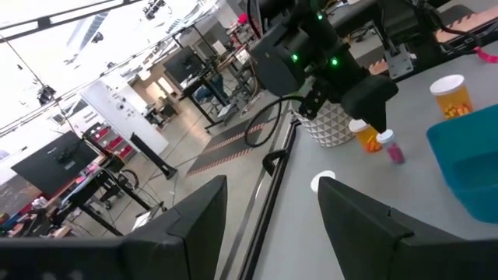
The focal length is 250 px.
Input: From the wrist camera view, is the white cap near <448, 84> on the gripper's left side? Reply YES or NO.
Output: NO.
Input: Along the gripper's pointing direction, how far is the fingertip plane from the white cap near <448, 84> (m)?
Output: Around 0.302m.
